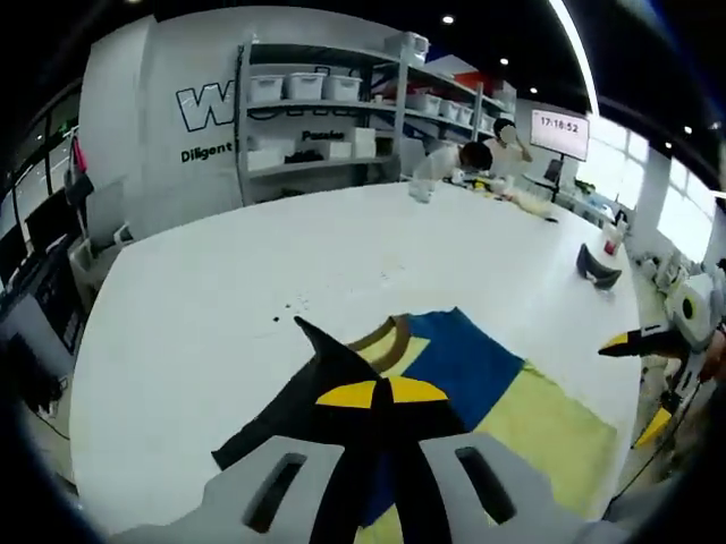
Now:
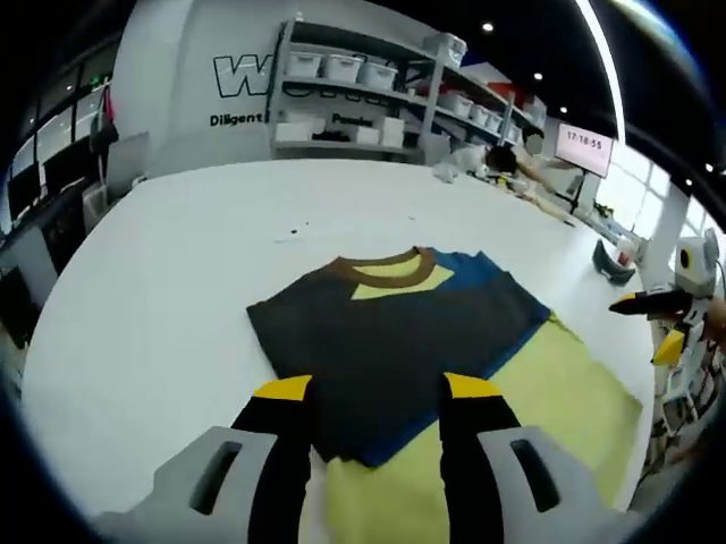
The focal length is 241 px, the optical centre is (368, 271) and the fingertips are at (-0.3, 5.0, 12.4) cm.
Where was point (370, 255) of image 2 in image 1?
[351, 339]
